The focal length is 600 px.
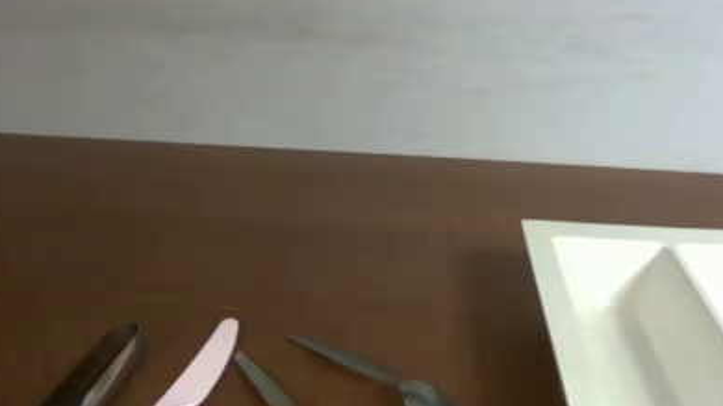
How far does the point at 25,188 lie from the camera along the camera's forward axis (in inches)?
21.79

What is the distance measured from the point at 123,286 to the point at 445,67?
1.146 ft

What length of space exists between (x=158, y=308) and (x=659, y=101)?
1.573 feet

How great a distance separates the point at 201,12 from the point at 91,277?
0.287 metres

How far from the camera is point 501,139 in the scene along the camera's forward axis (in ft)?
1.994

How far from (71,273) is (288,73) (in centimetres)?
28.3

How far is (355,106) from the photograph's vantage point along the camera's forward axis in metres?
0.611

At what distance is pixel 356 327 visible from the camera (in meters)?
0.380

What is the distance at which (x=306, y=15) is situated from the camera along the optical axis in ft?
1.895

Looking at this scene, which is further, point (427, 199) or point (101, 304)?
point (427, 199)

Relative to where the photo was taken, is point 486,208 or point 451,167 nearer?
point 486,208

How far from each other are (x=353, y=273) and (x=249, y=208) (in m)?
0.133

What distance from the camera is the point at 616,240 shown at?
1.261 feet

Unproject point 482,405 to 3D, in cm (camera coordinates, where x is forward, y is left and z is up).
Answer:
(32.2, -6.7, -11.1)

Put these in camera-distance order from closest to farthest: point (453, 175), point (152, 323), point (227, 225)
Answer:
point (152, 323) < point (227, 225) < point (453, 175)

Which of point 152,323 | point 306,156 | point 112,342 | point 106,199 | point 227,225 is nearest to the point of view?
point 112,342

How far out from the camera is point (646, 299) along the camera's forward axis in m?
0.388

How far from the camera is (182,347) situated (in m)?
0.363

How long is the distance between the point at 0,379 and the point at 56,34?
1.314 feet

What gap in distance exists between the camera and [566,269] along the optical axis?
0.392 meters

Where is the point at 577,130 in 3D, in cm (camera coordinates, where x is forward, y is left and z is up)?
(59.2, -21.3, 7.1)

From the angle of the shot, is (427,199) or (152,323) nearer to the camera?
(152,323)

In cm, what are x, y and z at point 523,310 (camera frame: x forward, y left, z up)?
(39.6, -10.9, -7.2)
